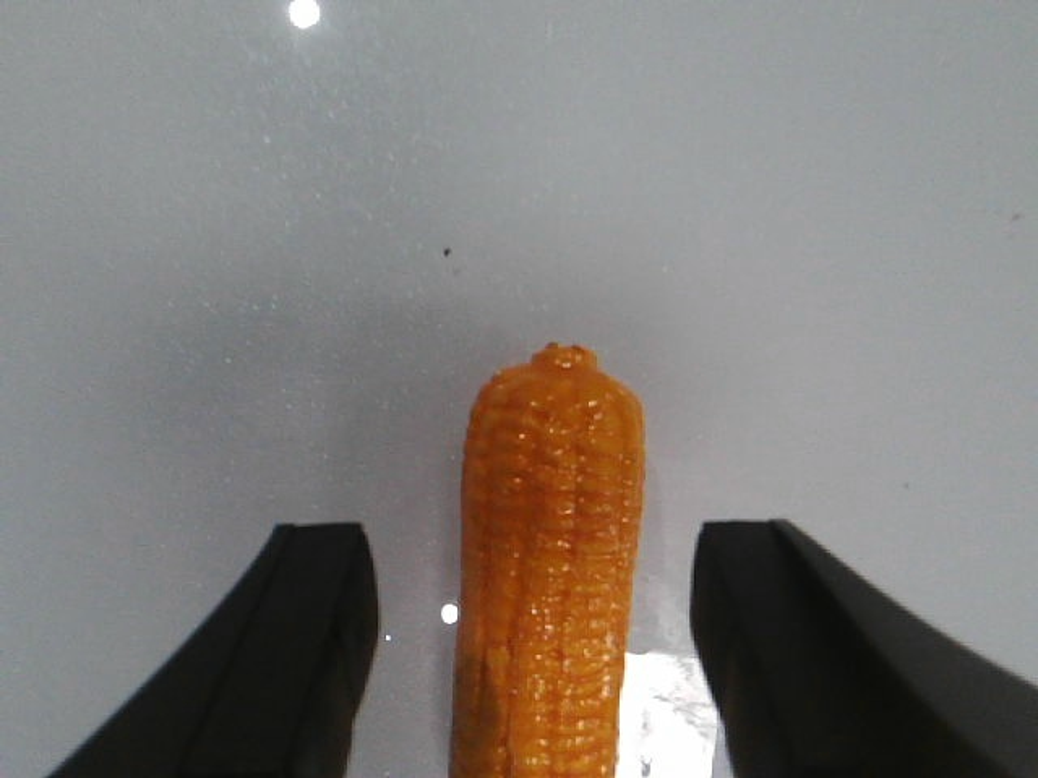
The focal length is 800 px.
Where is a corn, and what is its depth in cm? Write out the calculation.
Position in the image: (553, 477)
Edges: (462, 559), (632, 566)
Span in pixels = sqrt((632 - 462)**2 + (566 - 559)**2) = 170 px
Actual span ~ 3.9 cm
Depth = focal length * actual span / span in pixels = 800 * 3.9 / 170 = 18.4 cm
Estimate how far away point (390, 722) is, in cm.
21.4
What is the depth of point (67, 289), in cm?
22.2
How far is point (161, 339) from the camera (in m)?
0.22
